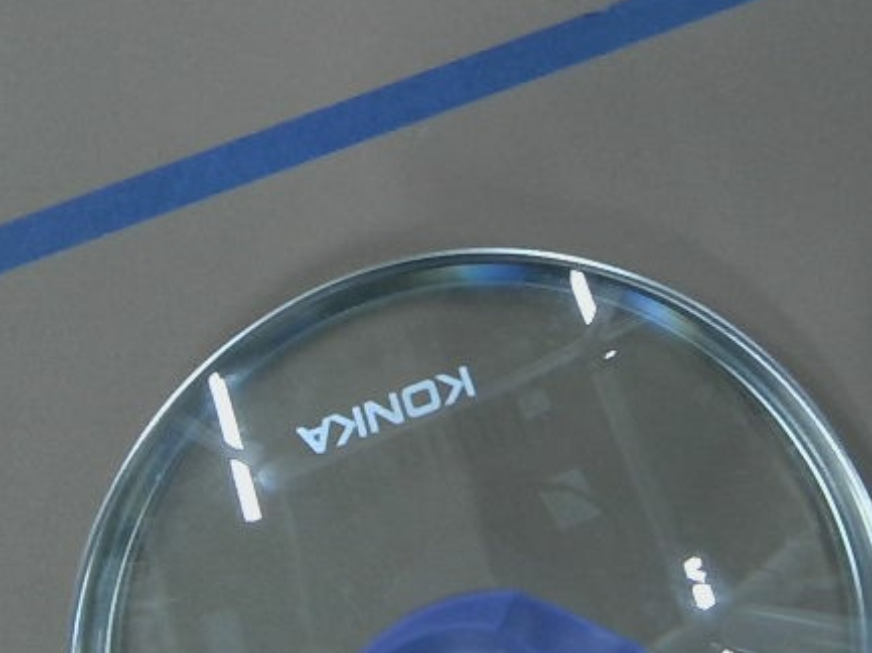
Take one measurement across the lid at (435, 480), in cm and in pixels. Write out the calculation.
Real span ≈ 16.0 cm
Opposite edges: (117, 480), (858, 480)
Apparent span = 858 - 117 = 741 px
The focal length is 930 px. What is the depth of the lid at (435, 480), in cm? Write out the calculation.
Distance from the camera = focal length · real span / apparent span = 930 · 16.0 / 741 = 20.1 cm
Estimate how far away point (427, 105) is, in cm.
20.9
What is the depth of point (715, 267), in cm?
21.0
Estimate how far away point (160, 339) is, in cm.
20.6
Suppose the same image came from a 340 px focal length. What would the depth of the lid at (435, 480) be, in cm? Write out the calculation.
Distance from the camera = focal length · real span / apparent span = 340 · 16.0 / 741 = 7.3 cm
